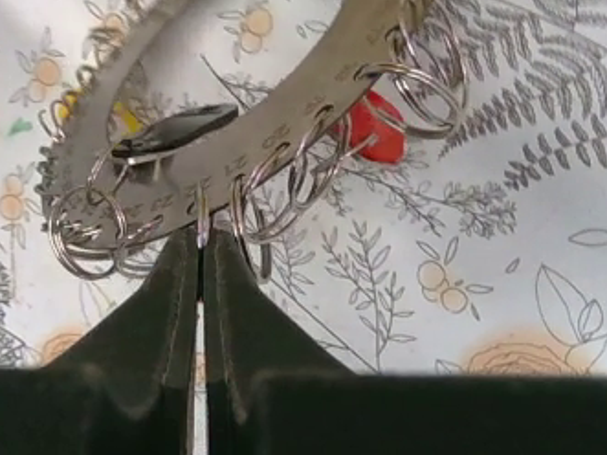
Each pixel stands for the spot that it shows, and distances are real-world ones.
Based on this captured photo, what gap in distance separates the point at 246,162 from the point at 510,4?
0.123m

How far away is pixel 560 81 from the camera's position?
0.226m

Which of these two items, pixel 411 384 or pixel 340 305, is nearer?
pixel 411 384

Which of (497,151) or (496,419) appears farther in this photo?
(497,151)

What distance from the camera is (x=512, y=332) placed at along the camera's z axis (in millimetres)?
242

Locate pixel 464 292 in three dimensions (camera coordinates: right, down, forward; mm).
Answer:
(51, 20, 245)

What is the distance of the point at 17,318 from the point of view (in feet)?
0.996

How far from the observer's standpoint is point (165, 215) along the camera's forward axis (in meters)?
0.153

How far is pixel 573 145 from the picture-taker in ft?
0.748

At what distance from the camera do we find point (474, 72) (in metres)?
0.233

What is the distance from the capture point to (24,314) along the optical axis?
302 millimetres

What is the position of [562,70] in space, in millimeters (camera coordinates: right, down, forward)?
(78, -48, 225)

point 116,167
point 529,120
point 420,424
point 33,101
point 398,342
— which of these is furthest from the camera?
point 33,101

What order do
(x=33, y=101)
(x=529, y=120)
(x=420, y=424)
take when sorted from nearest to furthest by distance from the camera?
1. (x=420, y=424)
2. (x=529, y=120)
3. (x=33, y=101)

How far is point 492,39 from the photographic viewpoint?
230mm

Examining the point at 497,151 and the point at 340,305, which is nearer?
the point at 497,151

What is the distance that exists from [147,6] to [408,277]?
13.7 cm

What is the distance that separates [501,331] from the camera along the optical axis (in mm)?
243

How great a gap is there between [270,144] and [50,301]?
18.8cm

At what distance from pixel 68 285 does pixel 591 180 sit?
7.79 inches

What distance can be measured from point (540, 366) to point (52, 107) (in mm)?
202

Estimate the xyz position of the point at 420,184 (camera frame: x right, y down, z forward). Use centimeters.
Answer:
(3.8, -1.5, 24.3)
